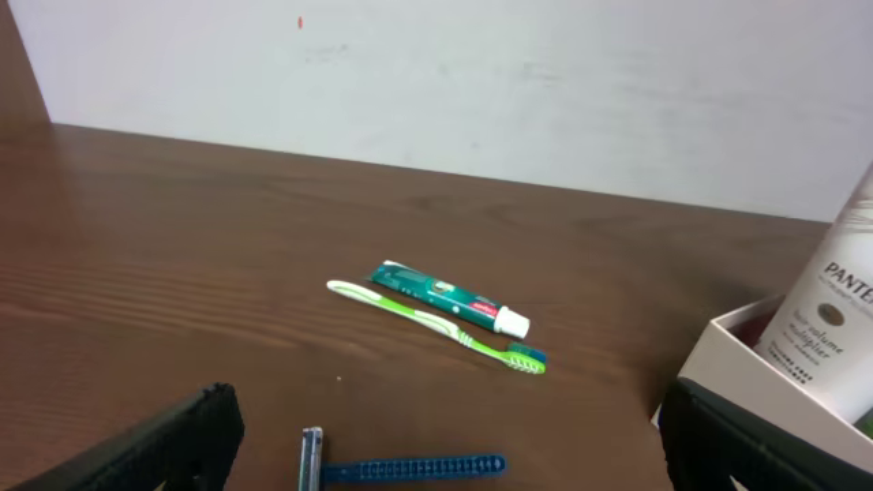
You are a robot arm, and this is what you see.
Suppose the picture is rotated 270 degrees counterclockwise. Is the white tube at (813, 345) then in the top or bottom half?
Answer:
Bottom.
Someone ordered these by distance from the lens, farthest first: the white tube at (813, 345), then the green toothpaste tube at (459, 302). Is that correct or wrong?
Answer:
Wrong.
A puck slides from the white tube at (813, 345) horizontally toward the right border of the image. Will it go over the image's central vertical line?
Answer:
No.
